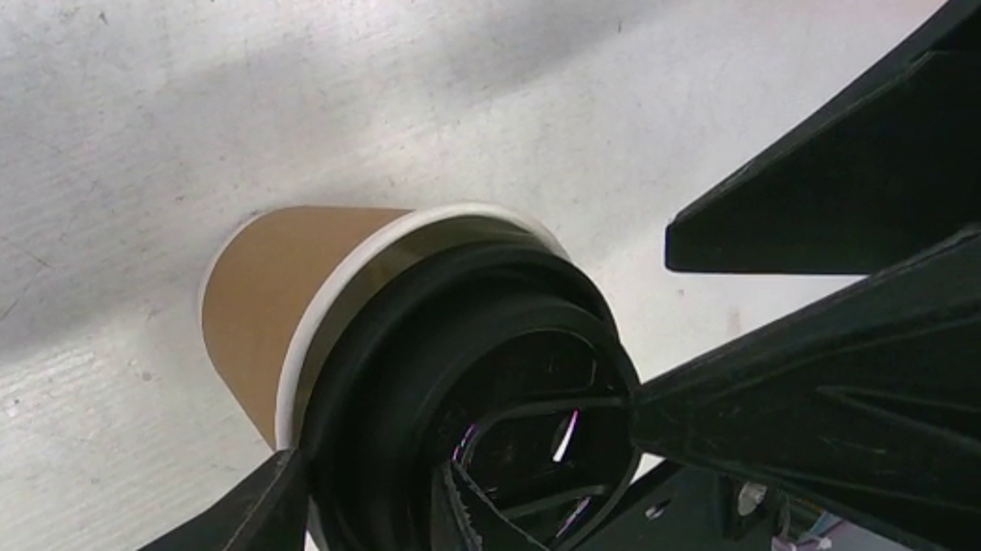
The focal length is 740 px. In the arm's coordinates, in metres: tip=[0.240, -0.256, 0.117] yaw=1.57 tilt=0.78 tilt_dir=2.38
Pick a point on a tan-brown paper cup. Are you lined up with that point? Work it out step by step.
Tan-brown paper cup: pixel (296, 271)
Where the gripper would land if lowered straight down: (365, 472)
Gap right in the image ≈ 0.008 m, after correcting for the viewing angle (in raw pixels, the point is left of the landing spot)
Gap up in the image ≈ 0.032 m
Image right, in the arm's axes = (cos(yaw), sin(yaw)) = (cos(1.57), sin(1.57)) = (0.001, 1.000)
Image up, in the arm's axes = (-sin(yaw), cos(yaw)) = (-1.000, 0.001)
Move = gap right * image right + gap up * image up = 0.008 * (0.001, 1.000) + 0.032 * (-1.000, 0.001) = (-0.032, 0.008) m
Target = tip + move = (0.240, -0.256) + (-0.032, 0.008) = (0.208, -0.248) m
Distance to move = sqrt((-0.032)^2 + 0.008^2) = 0.033 m
Lined up (within 0.02 m)? 0.033 >= 0.02, so no
